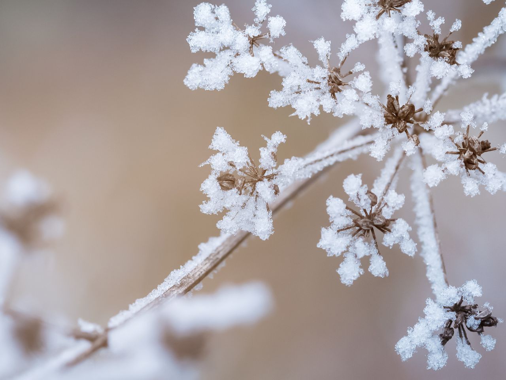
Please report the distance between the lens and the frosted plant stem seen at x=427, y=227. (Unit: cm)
Close to 8.8 cm.
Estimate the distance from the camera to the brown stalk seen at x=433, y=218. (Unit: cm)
I'd estimate 8.7 cm.
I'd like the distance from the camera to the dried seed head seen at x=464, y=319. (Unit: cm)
Somewhere near 7.9 cm.
